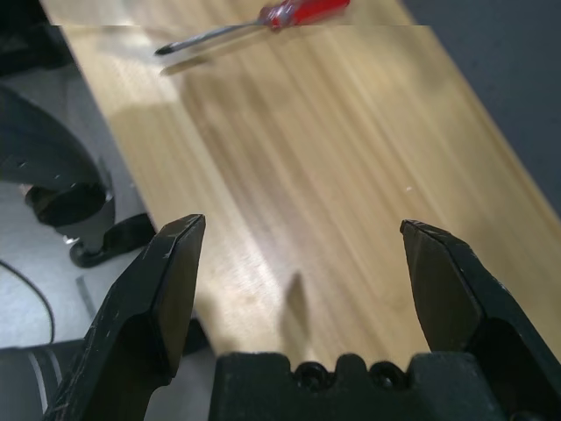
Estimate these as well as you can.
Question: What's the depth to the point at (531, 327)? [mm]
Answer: 73 millimetres

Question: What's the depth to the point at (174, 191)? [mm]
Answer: 231 millimetres

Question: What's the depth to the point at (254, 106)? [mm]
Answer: 261 millimetres

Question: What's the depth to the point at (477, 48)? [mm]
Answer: 284 millimetres

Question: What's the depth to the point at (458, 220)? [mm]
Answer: 263 millimetres

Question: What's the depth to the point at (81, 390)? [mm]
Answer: 62 millimetres

